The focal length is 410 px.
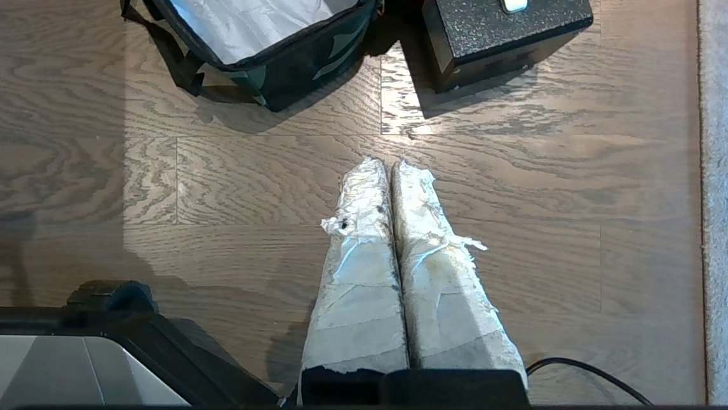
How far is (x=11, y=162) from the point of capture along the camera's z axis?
0.598 m

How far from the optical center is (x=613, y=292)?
0.606 m

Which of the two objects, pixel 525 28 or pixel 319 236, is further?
pixel 319 236

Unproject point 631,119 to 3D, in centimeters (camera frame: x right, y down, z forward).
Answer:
(38.4, -12.3, 60.3)

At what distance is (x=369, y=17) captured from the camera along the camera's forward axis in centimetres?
48.1

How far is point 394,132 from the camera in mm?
601

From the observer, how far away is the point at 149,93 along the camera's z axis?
0.599 metres

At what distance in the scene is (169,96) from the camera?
0.599 m

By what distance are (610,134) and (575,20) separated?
215mm

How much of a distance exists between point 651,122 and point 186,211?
2.262 ft

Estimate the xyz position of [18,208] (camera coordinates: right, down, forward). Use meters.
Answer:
(-0.520, 0.006, 0.599)

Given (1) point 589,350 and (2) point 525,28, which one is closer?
(2) point 525,28

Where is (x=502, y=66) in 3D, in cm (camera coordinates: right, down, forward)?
(17.8, -17.9, 53.8)

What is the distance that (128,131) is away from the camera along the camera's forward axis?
59.9 centimetres

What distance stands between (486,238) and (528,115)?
0.615ft

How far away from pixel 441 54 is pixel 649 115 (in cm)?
33.9

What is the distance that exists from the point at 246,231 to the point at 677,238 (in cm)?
62.8

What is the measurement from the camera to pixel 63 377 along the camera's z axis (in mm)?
348

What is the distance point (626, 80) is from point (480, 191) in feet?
0.872

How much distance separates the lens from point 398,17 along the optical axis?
0.600 meters

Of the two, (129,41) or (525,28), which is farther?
(129,41)
